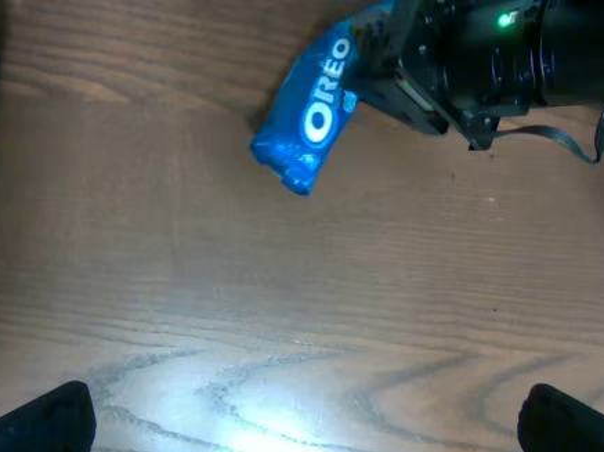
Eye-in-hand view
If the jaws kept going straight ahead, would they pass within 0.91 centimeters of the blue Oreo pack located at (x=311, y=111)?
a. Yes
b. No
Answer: b.
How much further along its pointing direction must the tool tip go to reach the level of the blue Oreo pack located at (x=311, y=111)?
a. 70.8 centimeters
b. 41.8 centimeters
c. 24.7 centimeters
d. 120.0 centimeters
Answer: c.
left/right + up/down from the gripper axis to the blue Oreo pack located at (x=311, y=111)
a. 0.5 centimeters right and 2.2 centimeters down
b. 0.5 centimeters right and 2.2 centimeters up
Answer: b.
